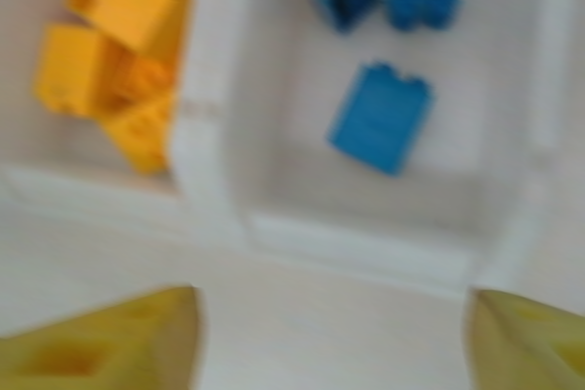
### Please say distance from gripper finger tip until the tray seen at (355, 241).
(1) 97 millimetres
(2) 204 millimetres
(1) 97 millimetres

